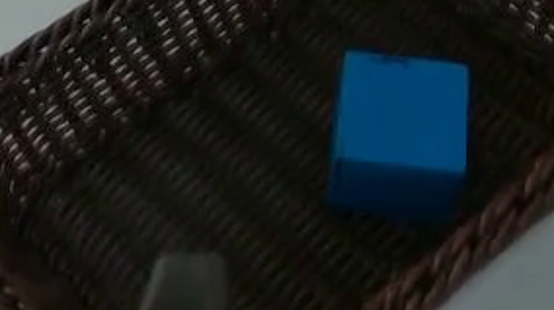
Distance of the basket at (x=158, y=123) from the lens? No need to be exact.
roughly 21 in
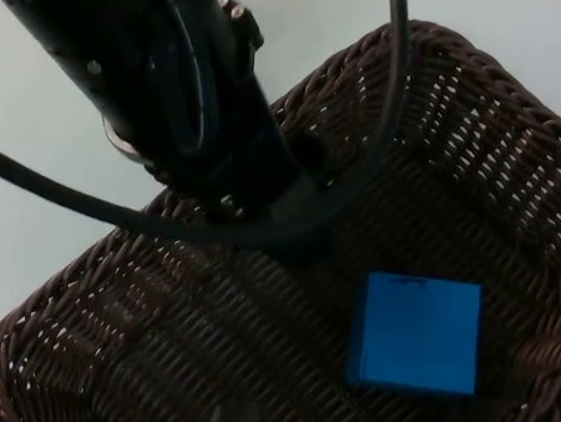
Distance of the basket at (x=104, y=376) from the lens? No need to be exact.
roughly 16 in
